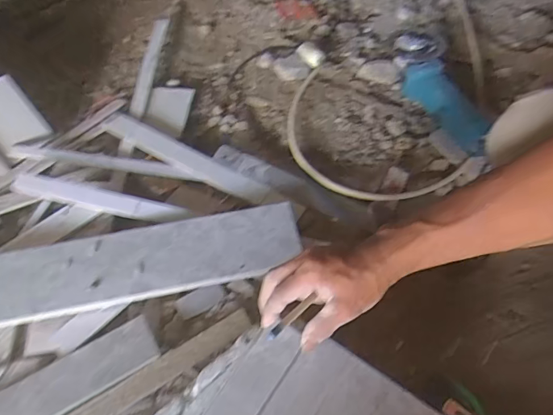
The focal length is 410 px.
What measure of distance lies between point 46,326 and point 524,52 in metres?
1.03

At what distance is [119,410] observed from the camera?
0.48 m

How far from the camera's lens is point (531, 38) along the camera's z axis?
0.92 m

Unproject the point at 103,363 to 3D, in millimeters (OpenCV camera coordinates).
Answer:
(-214, 193, 504)

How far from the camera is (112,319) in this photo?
21.58 inches

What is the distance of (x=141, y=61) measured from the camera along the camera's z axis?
87.8cm

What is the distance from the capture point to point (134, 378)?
1.624ft

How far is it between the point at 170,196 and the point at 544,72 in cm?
79.3

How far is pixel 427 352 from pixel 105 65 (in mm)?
839

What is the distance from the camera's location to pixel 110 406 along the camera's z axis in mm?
482

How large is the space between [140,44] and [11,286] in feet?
2.02

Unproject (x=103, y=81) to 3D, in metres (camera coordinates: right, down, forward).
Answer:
(-0.360, -0.262, 0.857)

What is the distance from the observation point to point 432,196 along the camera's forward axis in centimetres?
66.3

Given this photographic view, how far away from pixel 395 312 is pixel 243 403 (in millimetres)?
277

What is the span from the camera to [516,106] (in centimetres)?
46.1

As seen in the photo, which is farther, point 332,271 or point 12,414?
point 12,414

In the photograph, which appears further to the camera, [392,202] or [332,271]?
[392,202]

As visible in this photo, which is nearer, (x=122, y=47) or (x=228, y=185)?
(x=228, y=185)

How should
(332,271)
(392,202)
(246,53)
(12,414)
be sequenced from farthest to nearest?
(246,53), (392,202), (12,414), (332,271)

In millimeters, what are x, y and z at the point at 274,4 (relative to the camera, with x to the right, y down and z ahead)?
(-5, -492, 1016)

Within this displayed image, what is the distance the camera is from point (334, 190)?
666 millimetres

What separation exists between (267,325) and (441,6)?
950mm

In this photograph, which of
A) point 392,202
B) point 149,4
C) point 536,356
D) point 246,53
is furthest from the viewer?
point 149,4
